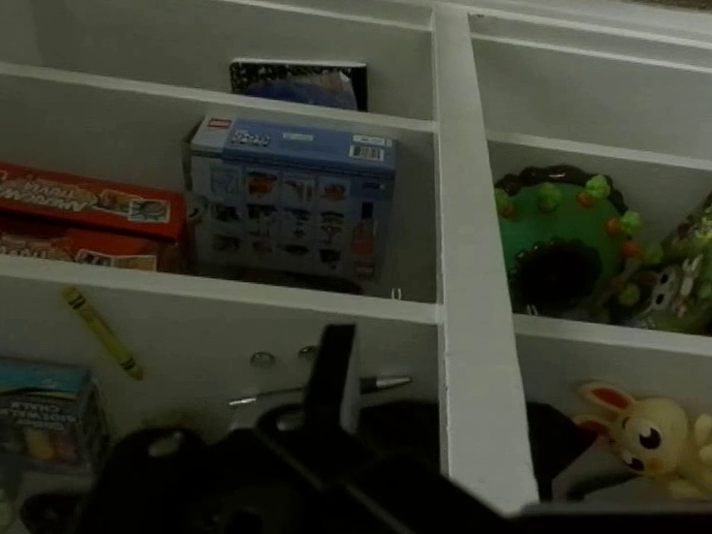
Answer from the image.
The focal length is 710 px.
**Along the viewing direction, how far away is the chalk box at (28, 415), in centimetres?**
The chalk box at (28, 415) sits about 51.8 cm away.

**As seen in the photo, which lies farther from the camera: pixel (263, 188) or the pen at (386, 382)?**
Pixel (263, 188) lies farther out.

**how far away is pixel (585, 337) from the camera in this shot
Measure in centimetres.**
Pixel (585, 337) sits about 47.9 cm away.

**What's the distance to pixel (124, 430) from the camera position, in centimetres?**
56.7 cm or so.

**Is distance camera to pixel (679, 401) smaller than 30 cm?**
no

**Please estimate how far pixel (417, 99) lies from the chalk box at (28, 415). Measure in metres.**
That's roughly 0.662 m.

